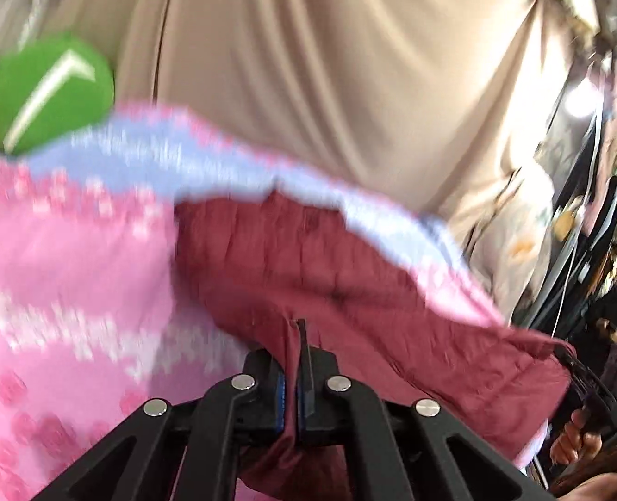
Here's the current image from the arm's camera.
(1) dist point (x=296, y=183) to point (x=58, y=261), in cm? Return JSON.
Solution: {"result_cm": 59.0}
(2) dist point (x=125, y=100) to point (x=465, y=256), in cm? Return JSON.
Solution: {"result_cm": 119.2}
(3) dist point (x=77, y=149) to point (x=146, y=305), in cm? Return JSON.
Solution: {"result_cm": 41.1}
